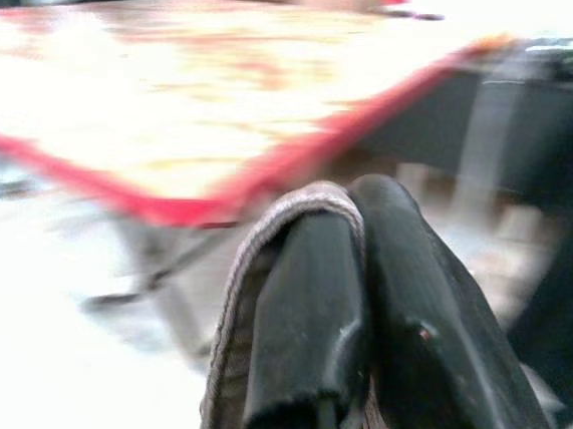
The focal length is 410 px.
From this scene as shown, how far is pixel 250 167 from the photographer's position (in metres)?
0.284

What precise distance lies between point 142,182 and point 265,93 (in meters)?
0.214

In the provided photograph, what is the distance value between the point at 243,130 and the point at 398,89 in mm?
251

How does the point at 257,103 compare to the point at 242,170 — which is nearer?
the point at 242,170

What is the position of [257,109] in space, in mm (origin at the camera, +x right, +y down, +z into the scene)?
(-27, -98, 382)

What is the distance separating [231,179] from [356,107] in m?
0.195

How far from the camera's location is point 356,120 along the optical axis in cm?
40.2

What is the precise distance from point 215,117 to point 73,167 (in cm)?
12.7

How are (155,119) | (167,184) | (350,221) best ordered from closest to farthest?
(350,221), (167,184), (155,119)

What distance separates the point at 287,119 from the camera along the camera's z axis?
0.362 meters

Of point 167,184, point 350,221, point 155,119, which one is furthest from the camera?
point 155,119

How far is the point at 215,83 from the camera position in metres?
0.456

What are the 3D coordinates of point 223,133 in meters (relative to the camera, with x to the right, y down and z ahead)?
(-0.050, -0.065, 0.328)

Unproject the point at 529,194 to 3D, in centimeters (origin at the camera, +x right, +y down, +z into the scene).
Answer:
(51.5, -4.2, 83.8)

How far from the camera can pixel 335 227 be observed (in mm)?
67

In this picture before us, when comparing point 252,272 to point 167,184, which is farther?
point 167,184

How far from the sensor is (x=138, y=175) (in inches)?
10.41

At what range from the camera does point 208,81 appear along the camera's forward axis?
463 millimetres

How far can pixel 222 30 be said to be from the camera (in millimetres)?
816

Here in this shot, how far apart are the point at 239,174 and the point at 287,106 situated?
147 millimetres

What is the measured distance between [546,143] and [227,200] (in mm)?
818

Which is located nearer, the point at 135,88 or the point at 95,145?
the point at 95,145

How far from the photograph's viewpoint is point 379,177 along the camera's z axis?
8.8cm
